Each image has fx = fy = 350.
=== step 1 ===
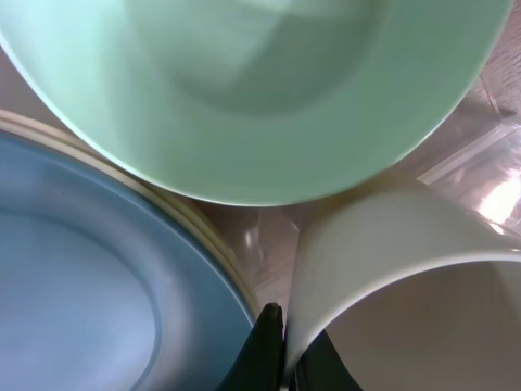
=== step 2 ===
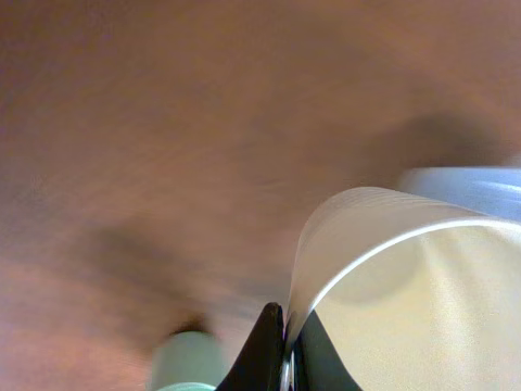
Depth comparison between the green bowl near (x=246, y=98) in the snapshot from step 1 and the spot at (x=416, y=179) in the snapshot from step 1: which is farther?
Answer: spot at (x=416, y=179) in the snapshot from step 1
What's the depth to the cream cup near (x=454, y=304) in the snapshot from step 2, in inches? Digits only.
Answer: 5.4
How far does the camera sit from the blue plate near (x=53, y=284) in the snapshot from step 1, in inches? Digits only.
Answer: 6.0
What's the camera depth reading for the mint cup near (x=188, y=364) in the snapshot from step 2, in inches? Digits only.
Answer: 9.8
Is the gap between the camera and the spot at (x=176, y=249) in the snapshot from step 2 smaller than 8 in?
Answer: No
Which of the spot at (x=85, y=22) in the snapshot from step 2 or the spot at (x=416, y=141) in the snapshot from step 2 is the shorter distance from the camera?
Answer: spot at (x=85, y=22) in the snapshot from step 2
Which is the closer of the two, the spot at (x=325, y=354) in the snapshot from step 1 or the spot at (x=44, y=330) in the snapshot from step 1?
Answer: spot at (x=325, y=354) in the snapshot from step 1
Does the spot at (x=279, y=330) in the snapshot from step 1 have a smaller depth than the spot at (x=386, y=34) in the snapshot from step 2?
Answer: Yes
